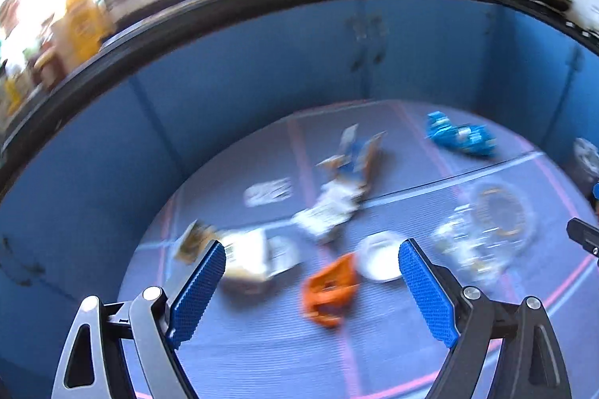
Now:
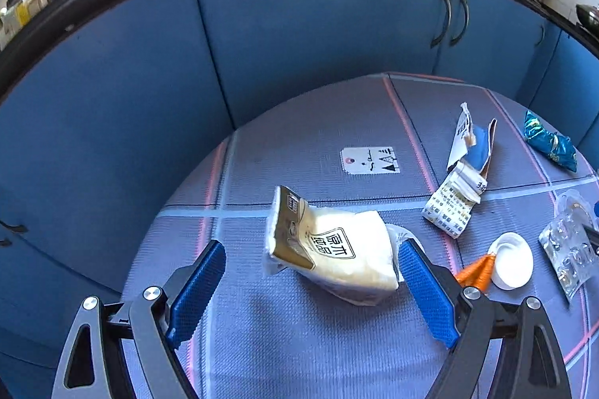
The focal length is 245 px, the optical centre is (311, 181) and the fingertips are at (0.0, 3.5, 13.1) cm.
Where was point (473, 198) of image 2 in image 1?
[346, 207]
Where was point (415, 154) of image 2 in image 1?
[302, 180]
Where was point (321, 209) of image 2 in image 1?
[226, 232]
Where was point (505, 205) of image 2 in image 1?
[391, 208]
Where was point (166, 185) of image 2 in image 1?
[140, 227]
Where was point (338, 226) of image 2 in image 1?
[233, 241]
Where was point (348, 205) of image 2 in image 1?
[245, 227]
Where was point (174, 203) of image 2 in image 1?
[146, 240]
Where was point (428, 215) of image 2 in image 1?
[300, 227]
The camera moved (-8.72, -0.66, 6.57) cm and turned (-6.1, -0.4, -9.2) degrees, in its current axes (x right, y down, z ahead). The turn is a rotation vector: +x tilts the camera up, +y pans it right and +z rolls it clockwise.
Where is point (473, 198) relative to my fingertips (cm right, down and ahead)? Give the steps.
Same point in image 1: (346, 207)
Lens distortion: too large to triangulate
Estimated depth ≈ 14.8 cm
Right of the camera ≈ 11.7 cm
Down from the camera ≈ 1.2 cm
From the fingertips = (right, down, depth) − fingertips = (11.7, 1.2, 14.8) − (0.0, 3.5, 13.1) = (11.7, -2.3, 1.7) cm
Between the fingers? no
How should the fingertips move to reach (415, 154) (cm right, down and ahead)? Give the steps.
Same point in image 1: (302, 180)
Lens distortion: small
With the camera's turn undone = (302, 180) rotated by (6.1, 0.4, 9.2) degrees = (306, 153)
Shift in x = 306 − 415 = -109 px
Pixels from centre = 306 − 311 = -5 px
Depth = (focal length × move right − pixels from centre × move ahead) ÷ shift = (245 × (-8.72) − (-5) × 6.57) ÷ (-109) = (-2136.4 − (-32.85)) ÷ (-109) = -2103.55 ÷ (-109) = 19.3 cm
Right of the camera ≈ 8.8 cm
Down from the camera ≈ -2.3 cm
From the fingertips = (right, down, depth) − fingertips = (8.8, -2.3, 19.3) − (0.0, 3.5, 13.1) = (8.8, -5.8, 6.2) cm
Between the fingers? no
